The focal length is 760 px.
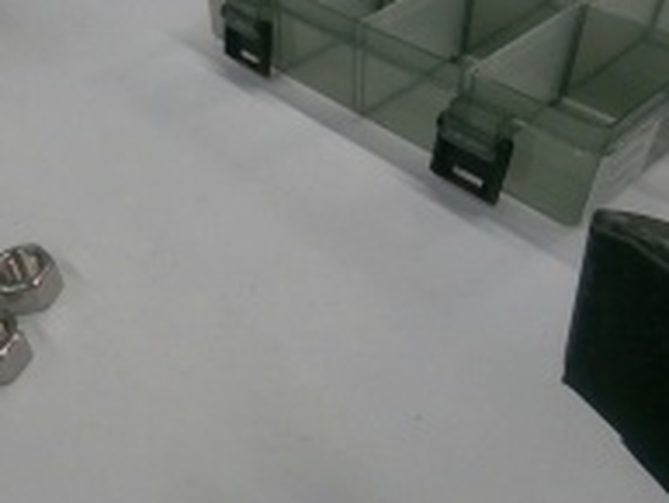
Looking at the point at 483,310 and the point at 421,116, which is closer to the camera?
the point at 483,310

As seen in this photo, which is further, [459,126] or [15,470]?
[459,126]

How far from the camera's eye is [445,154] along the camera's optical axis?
0.27 meters

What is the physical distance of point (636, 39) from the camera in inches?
13.20

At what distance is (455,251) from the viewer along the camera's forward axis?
0.824ft

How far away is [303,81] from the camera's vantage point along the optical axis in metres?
0.32

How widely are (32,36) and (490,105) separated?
0.780ft

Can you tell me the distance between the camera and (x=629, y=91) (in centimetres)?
29.9

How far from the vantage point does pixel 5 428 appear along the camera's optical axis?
0.20 metres

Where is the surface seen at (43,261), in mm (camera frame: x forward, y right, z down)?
(235, -95, 3)

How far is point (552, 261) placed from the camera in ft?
0.81

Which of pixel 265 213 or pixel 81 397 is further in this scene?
pixel 265 213

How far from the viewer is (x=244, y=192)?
0.900 ft

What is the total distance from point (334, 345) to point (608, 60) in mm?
160

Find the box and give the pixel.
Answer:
(511, 29)

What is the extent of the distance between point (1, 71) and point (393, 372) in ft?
0.80

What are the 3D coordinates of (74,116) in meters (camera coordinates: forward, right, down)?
(0.312, -0.111, -0.058)

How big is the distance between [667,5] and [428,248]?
0.17 metres
